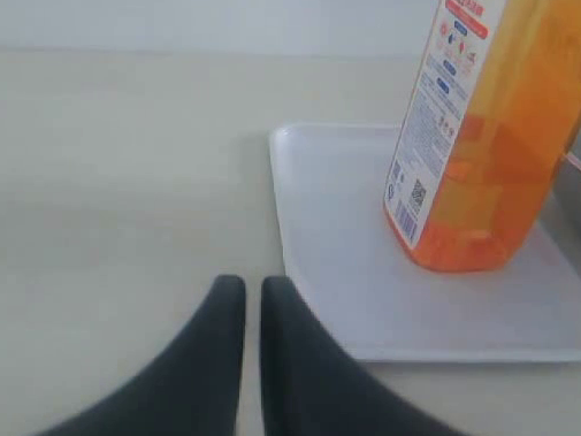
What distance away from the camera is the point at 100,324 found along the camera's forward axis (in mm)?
328

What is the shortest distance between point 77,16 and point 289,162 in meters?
0.326

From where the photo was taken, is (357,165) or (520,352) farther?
(357,165)

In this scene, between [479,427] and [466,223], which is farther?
[466,223]

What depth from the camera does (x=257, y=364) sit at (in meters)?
0.117

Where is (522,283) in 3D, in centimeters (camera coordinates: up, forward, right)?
(-4.2, 38.6, 15.2)

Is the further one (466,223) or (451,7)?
(466,223)

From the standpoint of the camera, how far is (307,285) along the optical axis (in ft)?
1.211

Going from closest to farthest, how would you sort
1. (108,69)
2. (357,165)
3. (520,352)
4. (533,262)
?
1. (520,352)
2. (533,262)
3. (357,165)
4. (108,69)

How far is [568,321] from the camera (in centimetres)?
36.3

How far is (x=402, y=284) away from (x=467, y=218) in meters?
0.061

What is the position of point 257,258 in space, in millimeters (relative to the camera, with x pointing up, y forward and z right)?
(-27, 386, -23)

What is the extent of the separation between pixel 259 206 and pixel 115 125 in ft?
0.561

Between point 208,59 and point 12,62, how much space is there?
8.38 inches

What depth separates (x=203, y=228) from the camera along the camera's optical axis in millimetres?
405

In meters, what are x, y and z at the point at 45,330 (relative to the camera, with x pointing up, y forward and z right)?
(-0.064, 0.321, -0.139)

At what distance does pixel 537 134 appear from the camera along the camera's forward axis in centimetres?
31.0

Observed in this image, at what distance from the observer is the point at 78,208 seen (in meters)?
0.409

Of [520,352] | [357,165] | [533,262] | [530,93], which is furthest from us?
[357,165]

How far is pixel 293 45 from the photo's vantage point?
26.52 inches

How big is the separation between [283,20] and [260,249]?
361 millimetres

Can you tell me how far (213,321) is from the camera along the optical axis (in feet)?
0.309

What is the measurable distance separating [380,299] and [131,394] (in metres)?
0.304
